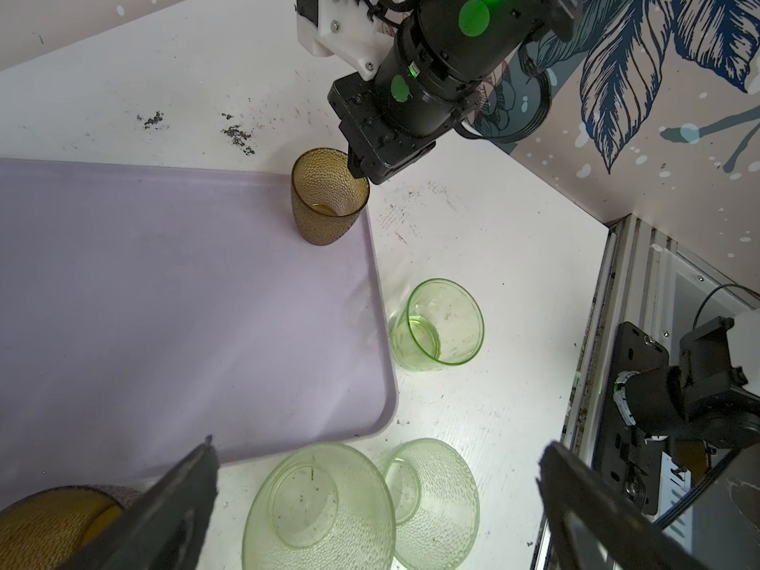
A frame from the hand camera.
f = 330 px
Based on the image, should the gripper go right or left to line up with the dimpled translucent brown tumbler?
Left
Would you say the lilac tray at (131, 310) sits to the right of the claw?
Nope
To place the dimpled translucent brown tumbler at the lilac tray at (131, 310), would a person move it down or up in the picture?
Down
